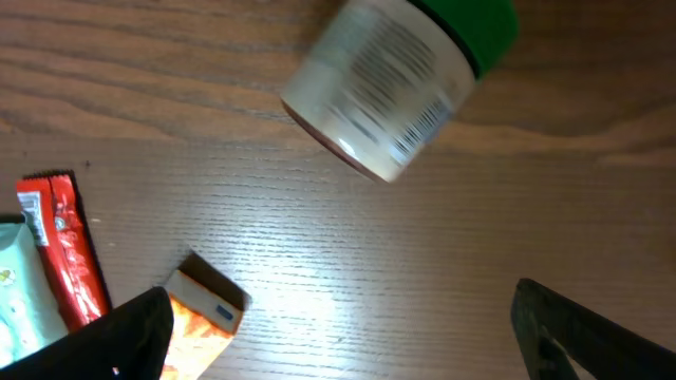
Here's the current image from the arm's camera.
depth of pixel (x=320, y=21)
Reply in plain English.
In camera coordinates, pixel (x=320, y=21) has a depth of 18.1 centimeters.
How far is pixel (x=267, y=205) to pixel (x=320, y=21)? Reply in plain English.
The segment joining pixel (x=267, y=205) and pixel (x=320, y=21) has a length of 10.7 centimeters.
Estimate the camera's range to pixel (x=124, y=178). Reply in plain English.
By my estimate, pixel (x=124, y=178) is 20.5 centimeters from the camera.
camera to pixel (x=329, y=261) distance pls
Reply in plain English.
Seen from the camera, pixel (x=329, y=261) lies at a depth of 21.5 centimeters.
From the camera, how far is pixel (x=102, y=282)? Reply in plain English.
The distance between the lens and pixel (x=102, y=282) is 22.2 centimeters.
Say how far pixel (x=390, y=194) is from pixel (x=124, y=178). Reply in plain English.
Measured point to point, pixel (x=390, y=194) and pixel (x=124, y=178) are 16.0 centimeters apart.
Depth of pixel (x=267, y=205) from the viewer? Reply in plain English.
The distance between the lens and pixel (x=267, y=205) is 20.7 centimeters.
